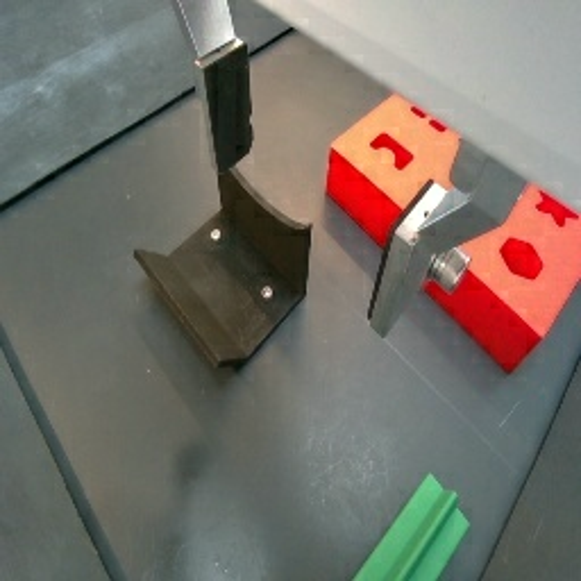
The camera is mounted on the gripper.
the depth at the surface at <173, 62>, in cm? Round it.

47 cm or so.

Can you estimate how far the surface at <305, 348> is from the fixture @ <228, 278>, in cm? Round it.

About 9 cm apart.

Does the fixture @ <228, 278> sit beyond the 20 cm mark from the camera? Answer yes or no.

Yes

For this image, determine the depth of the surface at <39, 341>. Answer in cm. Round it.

The camera is 32 cm from the surface at <39, 341>.

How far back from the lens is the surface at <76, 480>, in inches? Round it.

Somewhere near 11 in.

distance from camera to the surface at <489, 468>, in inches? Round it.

Around 11 in.

